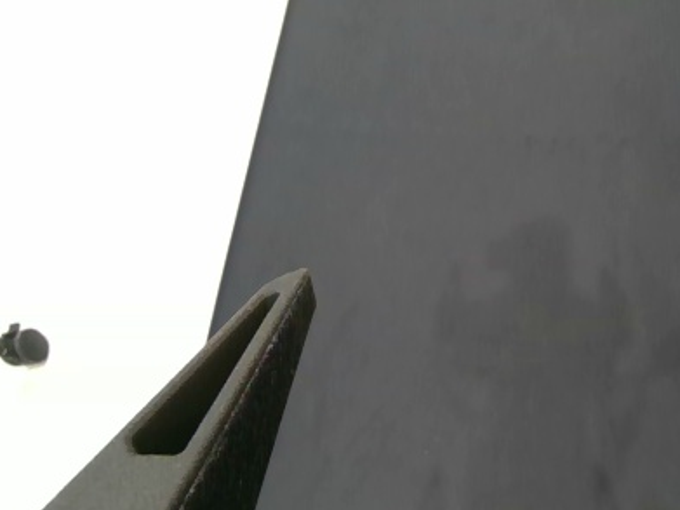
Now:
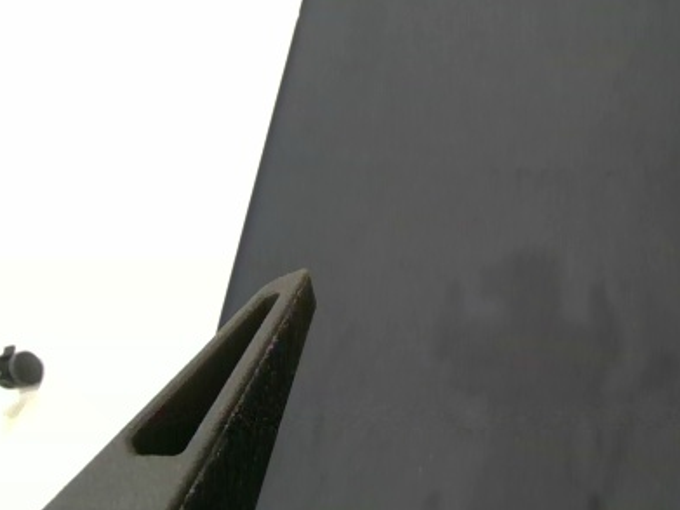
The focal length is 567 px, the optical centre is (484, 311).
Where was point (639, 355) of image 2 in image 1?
[652, 334]
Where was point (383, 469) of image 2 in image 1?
[387, 451]
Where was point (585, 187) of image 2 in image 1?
[597, 156]
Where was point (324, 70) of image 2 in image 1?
[323, 35]
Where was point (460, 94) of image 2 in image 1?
[465, 59]
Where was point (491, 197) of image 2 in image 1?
[498, 168]
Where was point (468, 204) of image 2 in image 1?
[474, 176]
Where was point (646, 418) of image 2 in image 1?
[659, 400]
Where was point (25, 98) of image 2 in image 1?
[15, 68]
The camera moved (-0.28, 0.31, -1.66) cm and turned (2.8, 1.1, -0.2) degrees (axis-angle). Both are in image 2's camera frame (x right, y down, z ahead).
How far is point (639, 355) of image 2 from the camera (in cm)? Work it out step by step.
Match in image 1: (652, 334)
Lens distortion: small
Corrected for the turn = (652, 334) rotated by (-2.8, -1.1, 0.2) degrees = (641, 362)
Disparity in y = 362 − 355 = 7 px, too small to triangulate
Estimated depth ≈ 40.5 cm
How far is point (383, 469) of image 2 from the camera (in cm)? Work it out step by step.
Match in image 1: (387, 451)
Lens distortion: small
Corrected for the turn = (387, 451) rotated by (-2.8, -1.1, 0.2) degrees = (374, 481)
Disparity in y = 481 − 469 = 12 px
Pixels from centre = 481 − 311 = 170 px
Depth = (focal length × move down − pixels from centre × move ahead) / disparity = (567 × 0.31 − 170 × (-1.66)) / 12 = (175.77 − (-282.2)) / 12 = 457.97 / 12 = 38.2 cm
